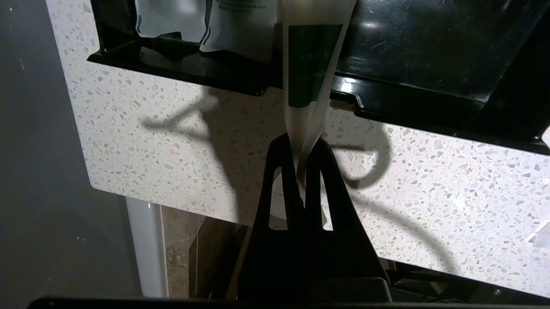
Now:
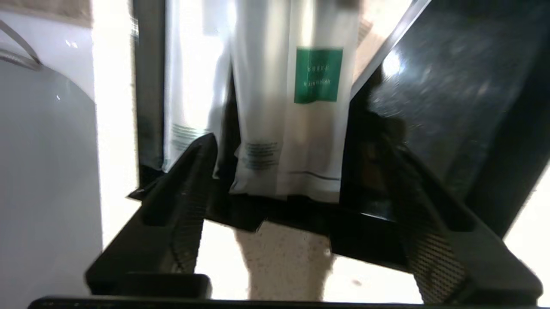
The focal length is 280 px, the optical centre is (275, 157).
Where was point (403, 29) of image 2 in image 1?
out of view
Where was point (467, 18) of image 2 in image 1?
out of view
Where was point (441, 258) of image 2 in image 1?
on the gripper
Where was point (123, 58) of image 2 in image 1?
out of view
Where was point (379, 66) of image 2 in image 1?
out of view
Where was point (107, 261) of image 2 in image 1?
on the gripper
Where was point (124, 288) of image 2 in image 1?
on the gripper
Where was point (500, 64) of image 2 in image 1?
out of view
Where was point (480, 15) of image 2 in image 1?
out of view
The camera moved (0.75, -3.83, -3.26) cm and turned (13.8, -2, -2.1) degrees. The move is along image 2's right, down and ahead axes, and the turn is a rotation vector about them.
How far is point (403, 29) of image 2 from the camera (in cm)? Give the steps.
Same point in image 1: out of view, so can't triangulate
Depth by eye ≈ 15.0 cm
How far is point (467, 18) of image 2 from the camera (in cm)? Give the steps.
Same point in image 1: out of view, so can't triangulate
Depth by eye ≈ 14.3 cm
